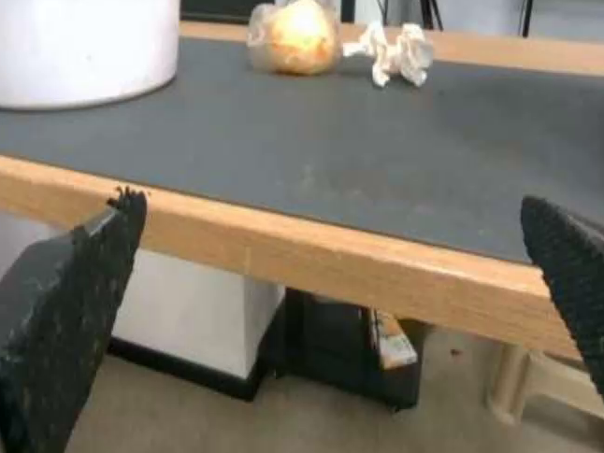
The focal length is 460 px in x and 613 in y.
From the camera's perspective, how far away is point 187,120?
1.233ft

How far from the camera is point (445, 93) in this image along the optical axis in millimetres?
443

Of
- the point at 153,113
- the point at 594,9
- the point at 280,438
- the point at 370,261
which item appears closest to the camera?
the point at 370,261

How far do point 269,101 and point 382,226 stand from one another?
0.21 metres

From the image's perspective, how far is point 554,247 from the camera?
0.11 metres

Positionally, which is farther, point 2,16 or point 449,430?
point 449,430

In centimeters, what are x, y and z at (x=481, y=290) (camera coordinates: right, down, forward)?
(8.2, 2.2, 20.8)

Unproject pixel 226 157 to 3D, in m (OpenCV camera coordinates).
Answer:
(-0.053, -0.036, 0.316)

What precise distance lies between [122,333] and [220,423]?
398 millimetres

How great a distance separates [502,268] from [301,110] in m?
0.23

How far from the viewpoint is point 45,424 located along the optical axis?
0.271ft

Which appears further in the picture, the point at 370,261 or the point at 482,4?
the point at 482,4

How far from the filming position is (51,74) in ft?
1.18

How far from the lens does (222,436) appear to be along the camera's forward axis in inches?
46.24

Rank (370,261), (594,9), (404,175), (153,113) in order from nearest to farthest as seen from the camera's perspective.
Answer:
1. (370,261)
2. (404,175)
3. (153,113)
4. (594,9)

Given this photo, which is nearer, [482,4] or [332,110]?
[332,110]

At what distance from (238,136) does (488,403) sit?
1169mm

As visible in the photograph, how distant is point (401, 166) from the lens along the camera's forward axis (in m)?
0.30

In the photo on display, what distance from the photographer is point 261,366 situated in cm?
132.7

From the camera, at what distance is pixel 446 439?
118.4 centimetres

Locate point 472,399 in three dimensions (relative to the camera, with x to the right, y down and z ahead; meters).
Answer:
(0.478, 0.363, 1.288)

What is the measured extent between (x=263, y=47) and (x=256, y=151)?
192 millimetres

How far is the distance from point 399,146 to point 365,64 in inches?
8.98
